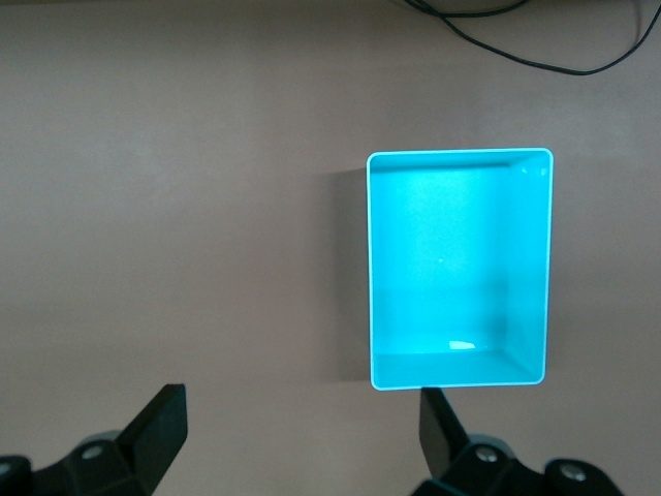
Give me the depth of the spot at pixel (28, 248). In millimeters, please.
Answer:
Around 624 mm.
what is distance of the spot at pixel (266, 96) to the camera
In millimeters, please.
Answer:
The spot at pixel (266, 96) sits about 597 mm away.
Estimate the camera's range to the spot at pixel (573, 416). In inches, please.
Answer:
The camera is 26.0 in from the spot at pixel (573, 416).
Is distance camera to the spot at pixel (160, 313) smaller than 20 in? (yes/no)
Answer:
No.
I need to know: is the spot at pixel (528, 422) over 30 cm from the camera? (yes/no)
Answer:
Yes.
